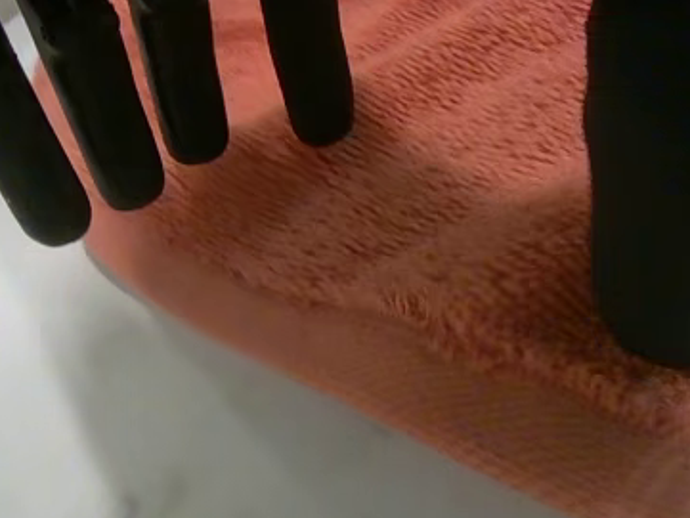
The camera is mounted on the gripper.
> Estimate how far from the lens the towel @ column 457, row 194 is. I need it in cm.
About 14.4 cm
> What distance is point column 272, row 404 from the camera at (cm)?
About 13.5 cm
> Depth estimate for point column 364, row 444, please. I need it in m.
About 0.120 m
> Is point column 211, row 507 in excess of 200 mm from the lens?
No
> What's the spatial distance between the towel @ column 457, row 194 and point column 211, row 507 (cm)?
About 7.3 cm
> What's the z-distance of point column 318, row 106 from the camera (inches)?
About 6.3 in
